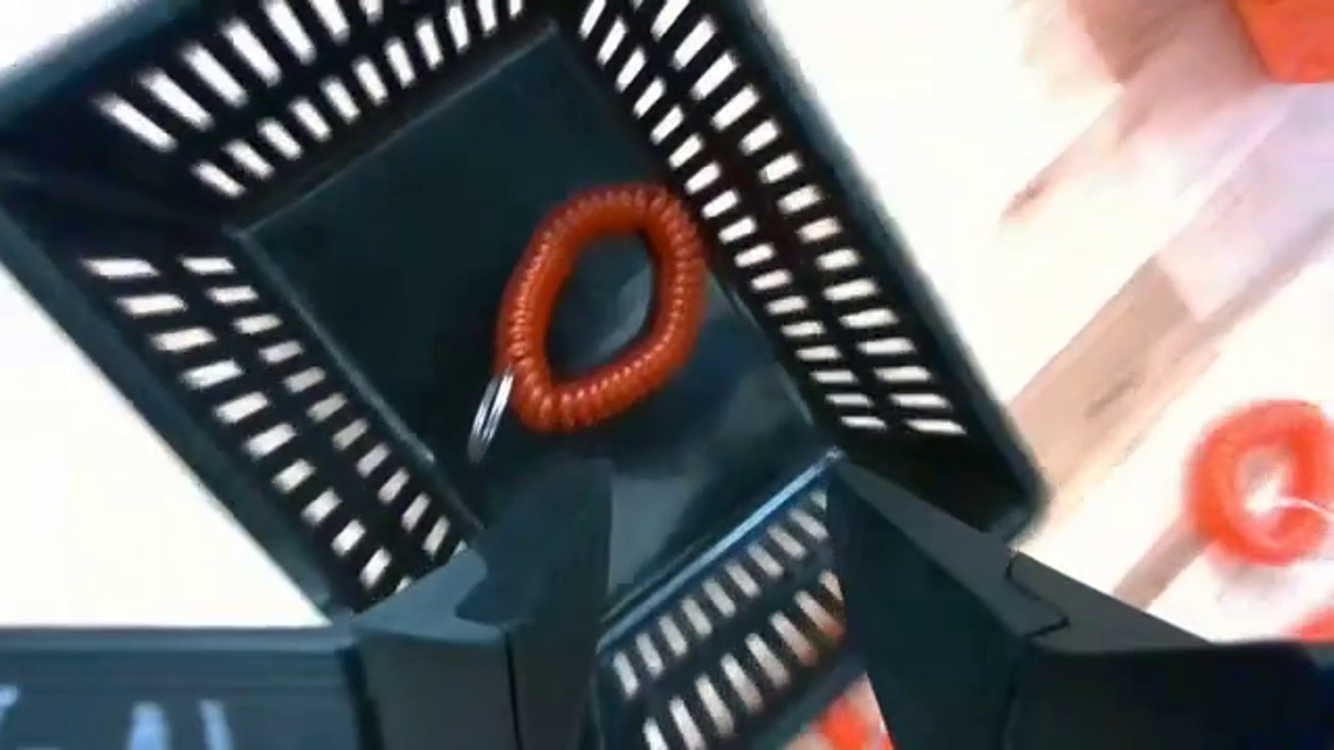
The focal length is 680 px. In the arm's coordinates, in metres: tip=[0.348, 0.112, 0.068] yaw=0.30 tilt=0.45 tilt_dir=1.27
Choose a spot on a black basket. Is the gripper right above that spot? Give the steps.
Black basket: at (288, 165)
Where the gripper would land: (651, 463)
Error right in the image ≈ -0.079 m
Error up in the image ≈ 0.064 m
Image right, in the arm's axes = (cos(yaw), sin(yaw)) = (cos(0.30), sin(0.30)) = (0.955, 0.296)
Image up, in the arm's axes = (-sin(yaw), cos(yaw)) = (-0.296, 0.955)
Move = error right * image right + error up * image up = -0.079 * (0.955, 0.296) + 0.064 * (-0.296, 0.955) = (-0.094, 0.038) m
New position = tip + move = (0.348, 0.112) + (-0.094, 0.038) = (0.254, 0.150) m
Distance to move = sqrt((-0.094)^2 + 0.038^2) = 0.101 m
Lined up (within 0.02 m)? 0.101 >= 0.02, so no
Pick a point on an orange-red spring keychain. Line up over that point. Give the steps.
Orange-red spring keychain: at (622, 209)
Where the gripper would land: (651, 463)
Error right in the image ≈ -0.009 m
Error up in the image ≈ 0.058 m
Image right, in the arm's axes = (cos(yaw), sin(yaw)) = (cos(0.30), sin(0.30)) = (0.955, 0.296)
Image up, in the arm's axes = (-sin(yaw), cos(yaw)) = (-0.296, 0.955)
Move = error right * image right + error up * image up = -0.009 * (0.955, 0.296) + 0.058 * (-0.296, 0.955) = (-0.026, 0.053) m
New position = tip + move = (0.348, 0.112) + (-0.026, 0.053) = (0.322, 0.165) m
Distance to move = sqrt((-0.026)^2 + 0.053^2) = 0.059 m
Lined up before moving (within 0.02 m)? 0.059 >= 0.02, so no
